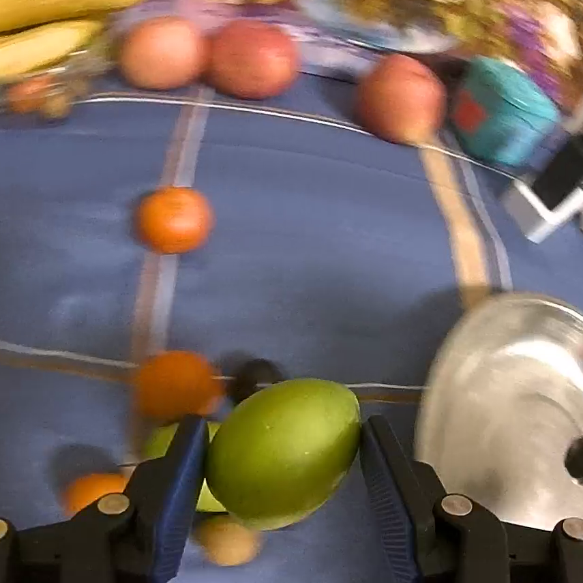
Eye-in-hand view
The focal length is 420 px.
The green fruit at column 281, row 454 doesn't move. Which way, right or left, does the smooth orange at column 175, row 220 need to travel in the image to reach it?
right
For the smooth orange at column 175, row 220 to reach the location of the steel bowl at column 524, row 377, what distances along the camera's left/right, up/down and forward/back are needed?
222 millimeters right; 93 millimeters down; 31 millimeters forward
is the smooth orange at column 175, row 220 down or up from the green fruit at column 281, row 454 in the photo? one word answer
up
